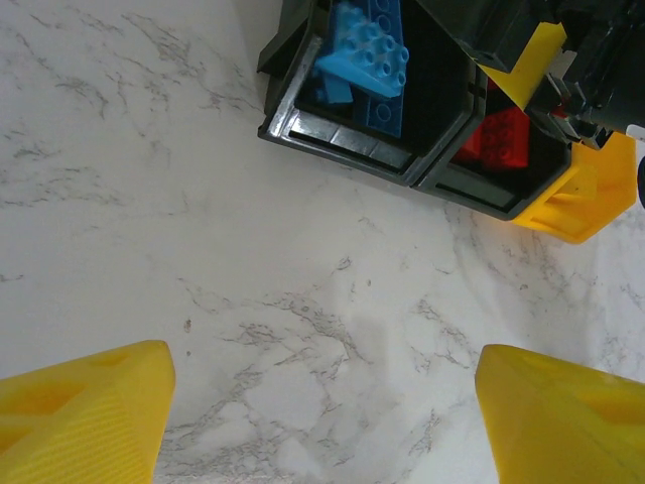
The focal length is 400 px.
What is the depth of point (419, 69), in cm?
27.7
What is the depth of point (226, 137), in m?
0.247
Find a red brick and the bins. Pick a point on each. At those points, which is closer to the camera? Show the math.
Red brick: pixel (494, 136), depth ≈ 33.4 cm
Bins: pixel (333, 141), depth ≈ 24.7 cm
Compare the depths: 24.7 < 33.4
Closer to the camera: bins
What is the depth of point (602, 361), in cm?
48.2
